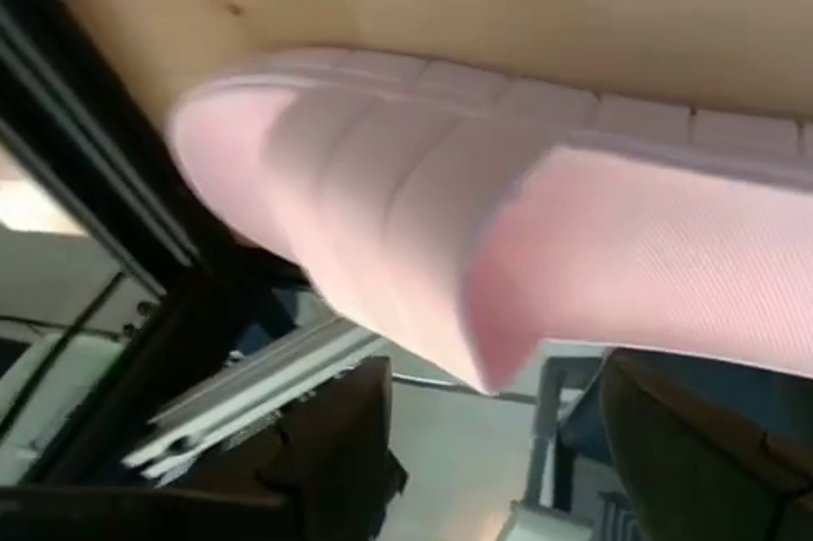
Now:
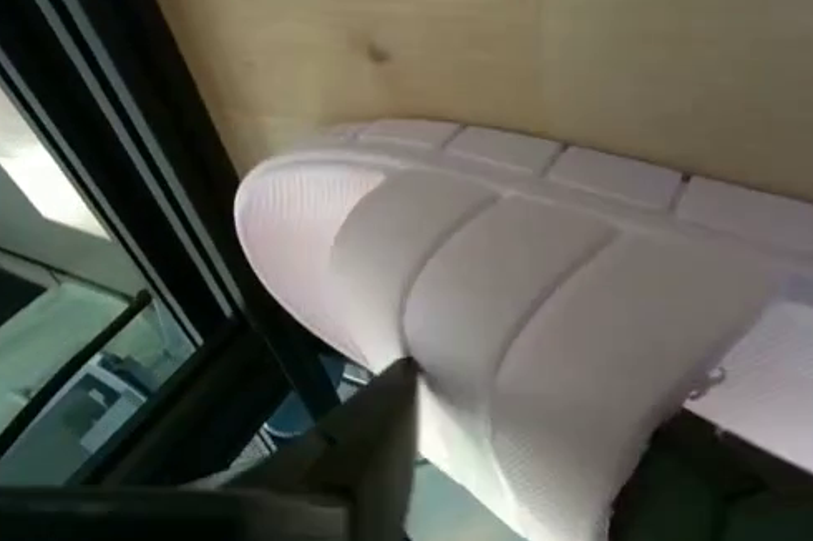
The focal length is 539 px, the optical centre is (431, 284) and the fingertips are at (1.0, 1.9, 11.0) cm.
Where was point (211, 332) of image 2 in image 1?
[173, 283]
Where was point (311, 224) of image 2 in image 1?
[238, 142]
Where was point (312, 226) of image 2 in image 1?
[239, 143]
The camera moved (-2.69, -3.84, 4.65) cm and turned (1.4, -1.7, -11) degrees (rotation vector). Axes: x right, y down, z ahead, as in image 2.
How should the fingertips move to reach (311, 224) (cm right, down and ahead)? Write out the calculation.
In image 1: (238, 142)
Lens distortion: small
Corrected for the turn = (238, 142) rotated by (-1.4, 1.7, 11) degrees = (286, 125)
Disparity in y = 125 − 224 = -99 px
Pixels from centre = 125 − 284 = -159 px
Depth = (focal length × move down − pixels from centre × move ahead) ÷ disparity = (539 × (-3.84) − (-159) × 4.65) ÷ (-99) = (-2069.76 − (-739.35)) ÷ (-99) = -1330.41 ÷ (-99) = 13.4 cm
Right of the camera = (x − centre x) × depth ÷ focal length = (311 − 431) × 13.4 ÷ 539 = -3.0 cm
Down from the camera = (y − centre y) × depth ÷ focal length = (224 − 284) × 13.4 ÷ 539 = -1.5 cm
From the fingertips = (right, down, depth) − fingertips = (-3.0, -1.5, 13.4) − (1.0, 1.9, 11.0) = (-4.0, -3.4, 2.4) cm
Between the fingers? no
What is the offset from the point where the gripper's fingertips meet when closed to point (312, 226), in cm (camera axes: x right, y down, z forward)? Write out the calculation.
In image 1: (239, 143)
Lens distortion: small
Corrected for the turn = (239, 143) rotated by (-1.4, 1.7, 11) degrees = (287, 126)
Disparity in y = 126 − 226 = -100 px
Pixels from centre = 126 − 284 = -158 px
Depth = (focal length × move down − pixels from centre × move ahead) ÷ disparity = (539 × (-3.84) − (-158) × 4.65) ÷ (-100) = (-2069.76 − (-734.7)) ÷ (-100) = -1335.06 ÷ (-100) = 13.4 cm
Right of the camera = (x − centre x) × depth ÷ focal length = (312 − 431) × 13.4 ÷ 539 = -3.0 cm
Down from the camera = (y − centre y) × depth ÷ focal length = (226 − 284) × 13.4 ÷ 539 = -1.4 cm
From the fingertips = (right, down, depth) − fingertips = (-3.0, -1.4, 13.4) − (1.0, 1.9, 11.0) = (-4.0, -3.3, 2.4) cm
Between the fingers? no
